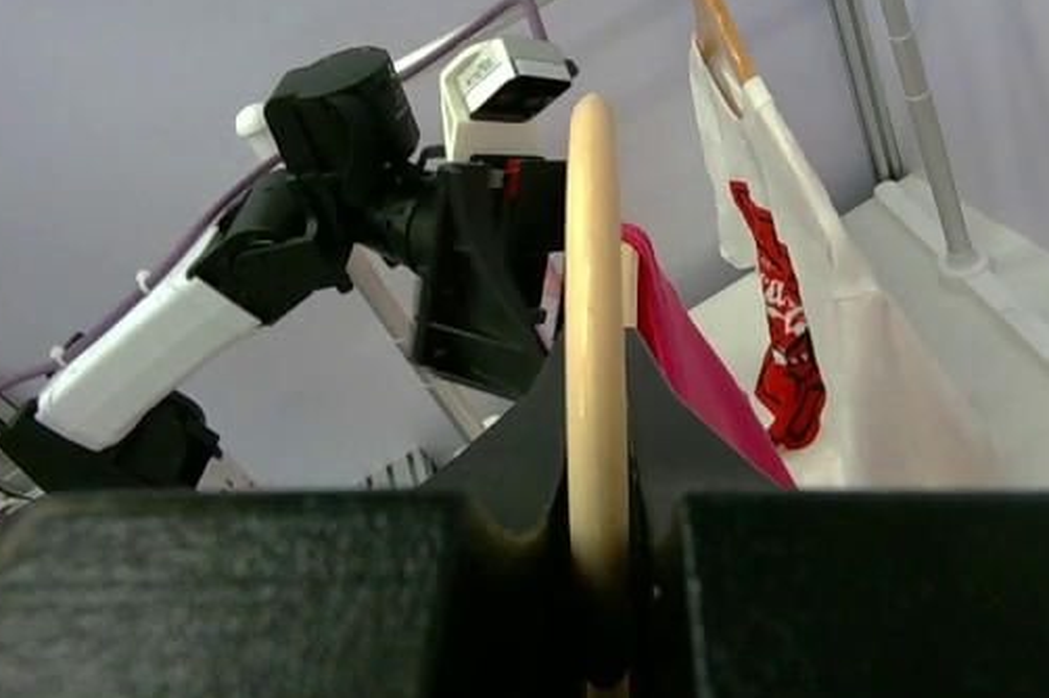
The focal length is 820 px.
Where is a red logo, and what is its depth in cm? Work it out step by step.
Location: (793, 389)
Edges: (736, 181), (805, 446)
Size in pixels = sqrt((805 - 736)**2 + (446 - 181)**2) = 274 px
Actual size ~ 27.5 cm
Depth = focal length * actual size / size in pixels = 820 * 27.5 / 274 = 82.3 cm
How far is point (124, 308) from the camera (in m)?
0.497
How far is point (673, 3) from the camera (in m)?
0.910
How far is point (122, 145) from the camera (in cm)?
76.9
